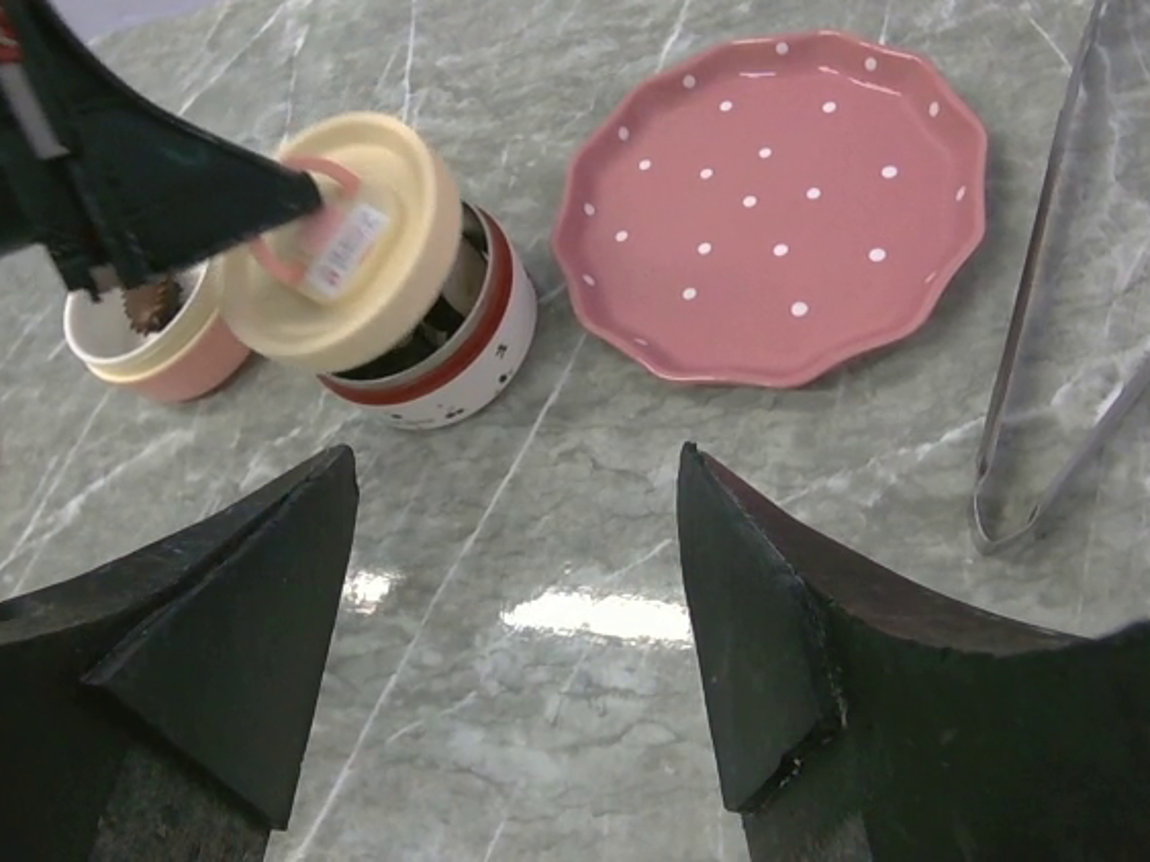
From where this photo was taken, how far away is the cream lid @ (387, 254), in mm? The camera is 324 millimetres from the cream lid @ (387, 254).
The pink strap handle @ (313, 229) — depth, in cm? Depth: 33.2 centimetres.
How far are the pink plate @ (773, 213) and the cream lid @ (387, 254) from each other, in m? My estimate is 0.181 metres.
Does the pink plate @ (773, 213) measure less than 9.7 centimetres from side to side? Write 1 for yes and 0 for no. 0
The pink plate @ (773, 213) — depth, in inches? It's roughly 14.9 inches from the lens.
